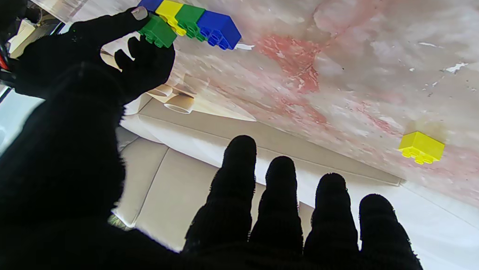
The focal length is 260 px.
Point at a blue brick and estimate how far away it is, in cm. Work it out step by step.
Pixel: (219, 30)
Opposite edges: (197, 23), (240, 37)
Span in pixels = √((240 - 197)² + (37 - 23)²) = 45 px
Physical span ≈ 4.5 cm
Depth = focal length × physical span / span in pixels = 260 × 4.5 / 45 = 26.0 cm
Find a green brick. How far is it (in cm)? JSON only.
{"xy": [157, 30], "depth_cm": 28.1}
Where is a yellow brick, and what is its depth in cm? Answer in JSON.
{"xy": [420, 147], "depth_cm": 26.8}
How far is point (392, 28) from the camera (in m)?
0.162
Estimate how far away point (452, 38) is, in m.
0.147
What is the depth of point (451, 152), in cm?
27.7
